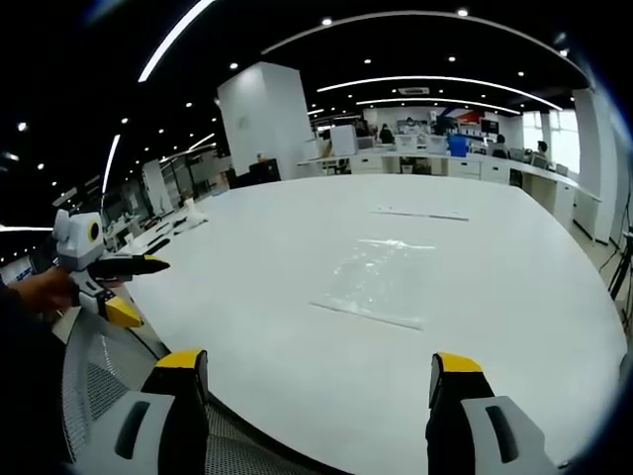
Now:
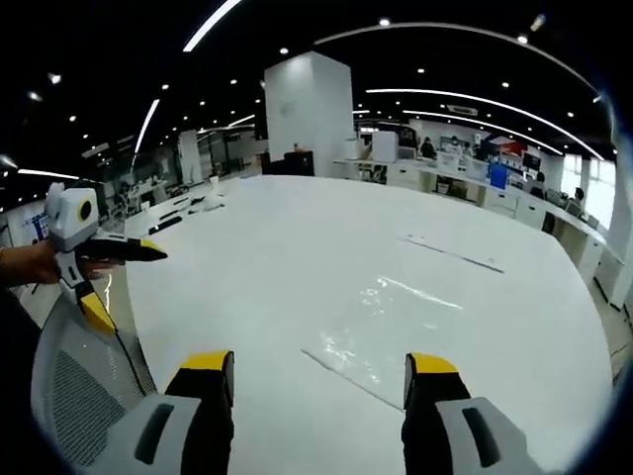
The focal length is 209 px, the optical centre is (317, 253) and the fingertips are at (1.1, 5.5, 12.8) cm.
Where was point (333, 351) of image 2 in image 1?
[337, 298]
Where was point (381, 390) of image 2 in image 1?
[391, 316]
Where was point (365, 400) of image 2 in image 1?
[377, 326]
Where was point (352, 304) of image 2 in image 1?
[343, 263]
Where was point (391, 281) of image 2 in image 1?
[371, 241]
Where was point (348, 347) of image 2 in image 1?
[349, 293]
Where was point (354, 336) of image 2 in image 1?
[352, 285]
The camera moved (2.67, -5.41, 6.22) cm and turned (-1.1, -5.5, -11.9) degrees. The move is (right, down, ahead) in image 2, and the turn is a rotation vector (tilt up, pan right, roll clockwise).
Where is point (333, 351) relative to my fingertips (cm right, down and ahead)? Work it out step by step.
Match in image 1: (337, 298)
Lens distortion: too large to triangulate
Depth by eye ≈ 24.5 cm
Right of the camera ≈ 2.0 cm
Down from the camera ≈ 12.5 cm
Offset = (right, down, depth) - fingertips = (2.0, 12.5, 24.5) - (1.1, 5.5, 12.8) = (0.9, 7.0, 11.7) cm
Would closing now pinch that exact spot? no
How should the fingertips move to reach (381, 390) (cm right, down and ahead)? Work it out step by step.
Match in image 1: (391, 316)
Lens distortion: too large to triangulate
Depth by eye ≈ 19.0 cm
Right of the camera ≈ 7.2 cm
Down from the camera ≈ 15.4 cm
Offset = (right, down, depth) - fingertips = (7.2, 15.4, 19.0) - (1.1, 5.5, 12.8) = (6.1, 9.9, 6.2) cm
Would closing now pinch that exact spot? no
